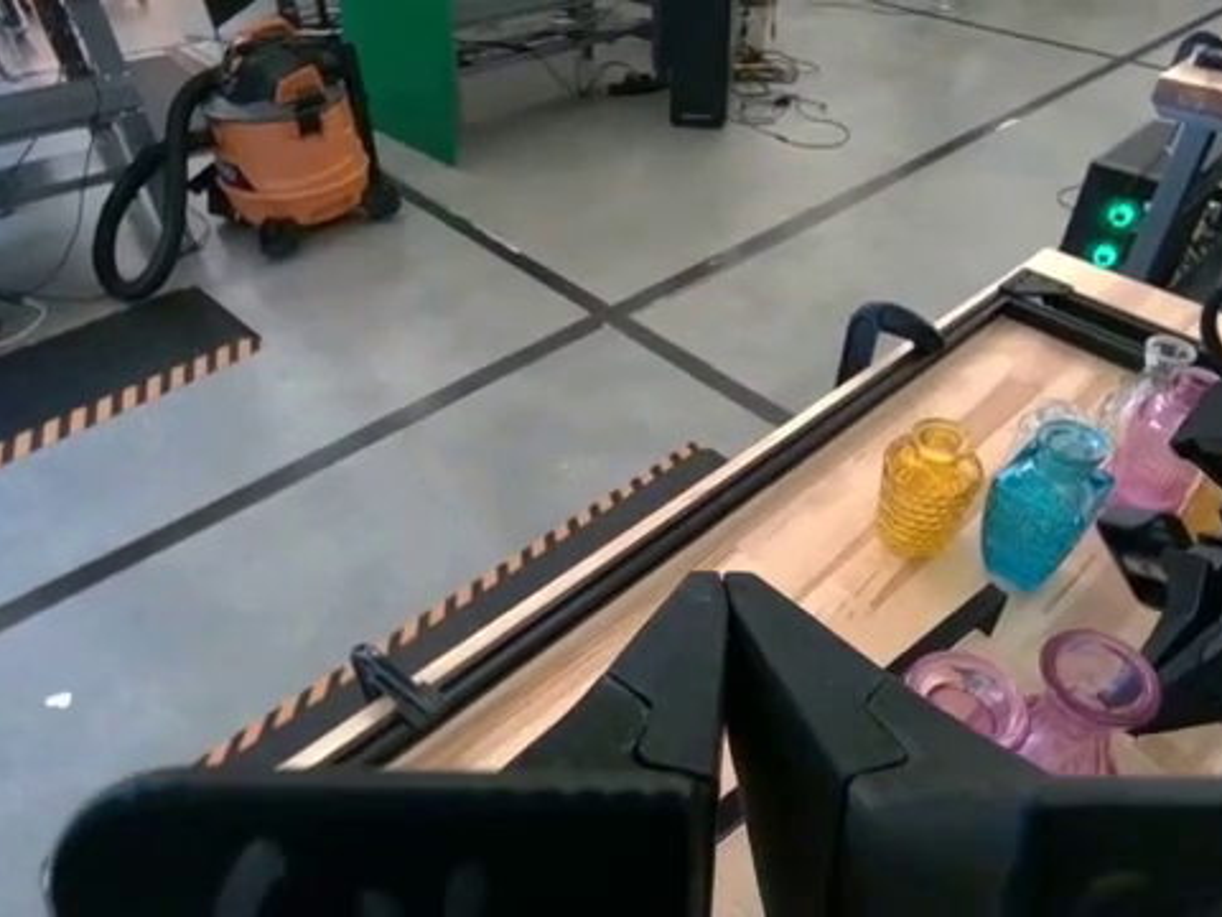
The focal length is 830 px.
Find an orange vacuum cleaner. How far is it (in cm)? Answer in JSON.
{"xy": [296, 177], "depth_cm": 271.8}
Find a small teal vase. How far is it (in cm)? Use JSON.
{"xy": [1052, 485], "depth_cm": 55.9}
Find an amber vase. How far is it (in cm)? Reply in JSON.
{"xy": [930, 469], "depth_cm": 59.5}
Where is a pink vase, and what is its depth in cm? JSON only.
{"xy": [1098, 701], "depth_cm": 30.6}
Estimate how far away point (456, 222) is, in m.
2.973
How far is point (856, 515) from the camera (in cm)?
67.9
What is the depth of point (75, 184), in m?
2.628
